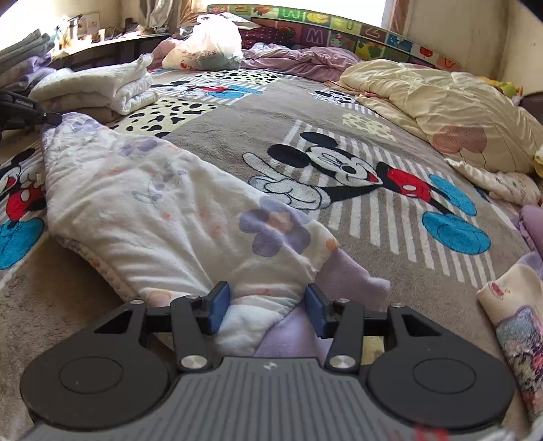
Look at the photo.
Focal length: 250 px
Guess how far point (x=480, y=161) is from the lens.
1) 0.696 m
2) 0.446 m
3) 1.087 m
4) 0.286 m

2

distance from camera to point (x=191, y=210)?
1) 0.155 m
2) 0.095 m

1

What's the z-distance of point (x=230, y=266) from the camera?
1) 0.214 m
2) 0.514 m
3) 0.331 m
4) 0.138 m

4

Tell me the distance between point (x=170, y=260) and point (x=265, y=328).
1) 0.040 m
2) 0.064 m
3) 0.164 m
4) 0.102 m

2

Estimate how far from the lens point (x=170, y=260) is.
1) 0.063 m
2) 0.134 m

2

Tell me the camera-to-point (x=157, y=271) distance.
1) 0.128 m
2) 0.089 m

1

